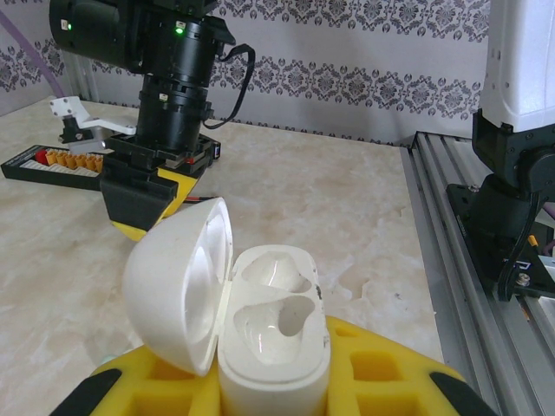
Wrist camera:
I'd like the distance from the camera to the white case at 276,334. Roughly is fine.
7 centimetres
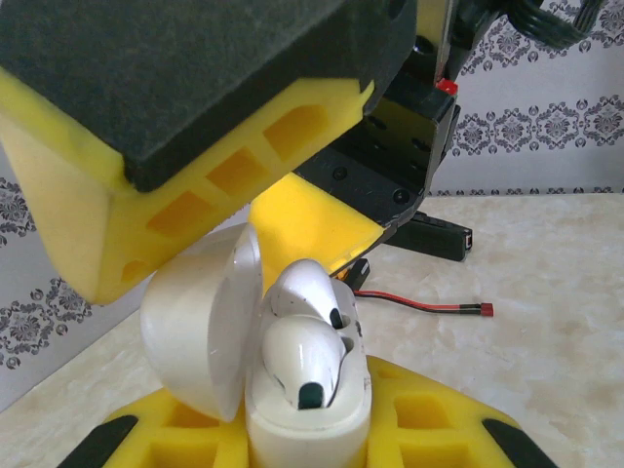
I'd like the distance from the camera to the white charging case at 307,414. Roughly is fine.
5 centimetres
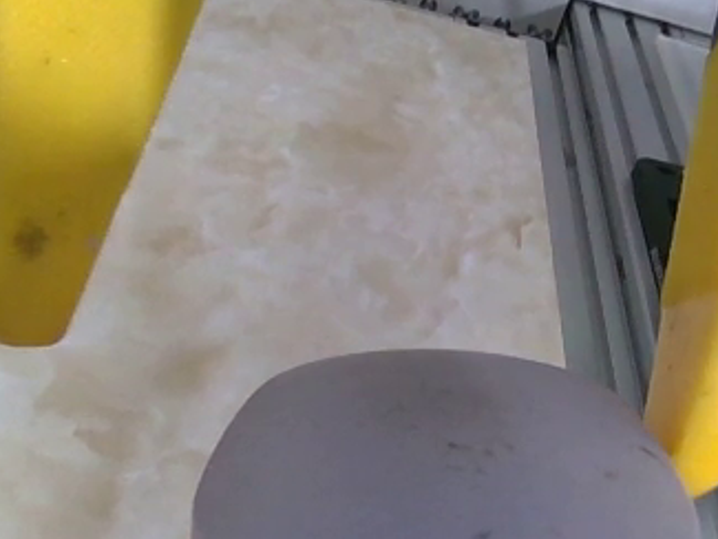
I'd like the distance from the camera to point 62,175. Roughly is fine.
10 centimetres
